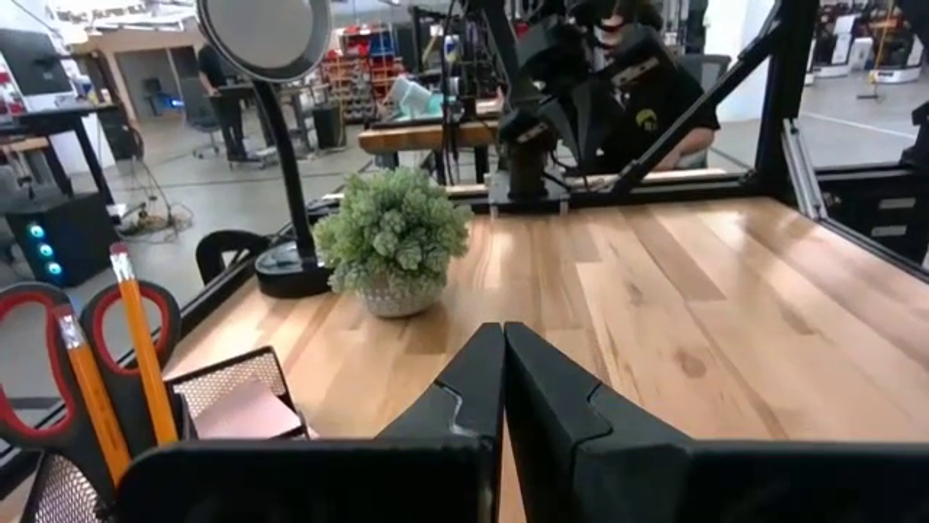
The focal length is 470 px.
Question: Scanning the photo from top to bottom, do you reach the scissors before the green plant?
Answer: no

Question: Trimming a strip off just one side edge, which side, right or left, would you crop to cut out the scissors but keep the green plant?
Answer: left

Question: If the green plant tows the scissors behind it, which way is the pair heading in the image, right or left?
Answer: right

Question: With a depth crop keeping only points closer than some threshold, which of the scissors or the green plant could be kept while the other is removed?
Answer: the scissors

Question: Pulled directly away from the camera, would the scissors lead the way ahead of the green plant?
Answer: no

